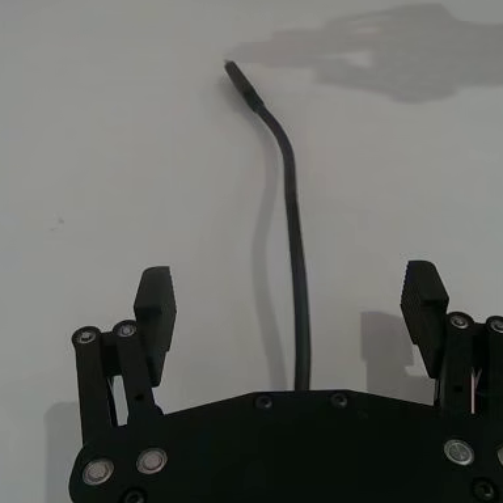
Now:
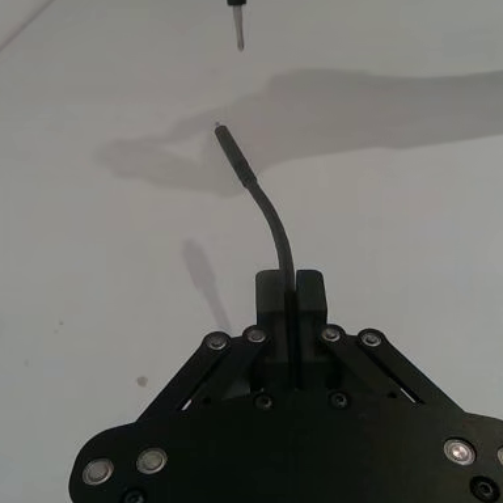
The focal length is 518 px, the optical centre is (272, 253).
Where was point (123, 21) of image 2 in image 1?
out of view
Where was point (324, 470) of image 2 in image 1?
on the gripper
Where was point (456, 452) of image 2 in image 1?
on the gripper
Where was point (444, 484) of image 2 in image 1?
on the gripper
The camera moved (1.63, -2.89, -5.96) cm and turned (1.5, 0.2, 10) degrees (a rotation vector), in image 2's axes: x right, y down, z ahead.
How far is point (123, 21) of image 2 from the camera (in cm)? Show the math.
In image 1: out of view, so can't triangulate
Depth ≈ 52.4 cm
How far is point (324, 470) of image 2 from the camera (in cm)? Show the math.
In image 1: it moves with the camera, so can't triangulate
Depth ≈ 9.9 cm
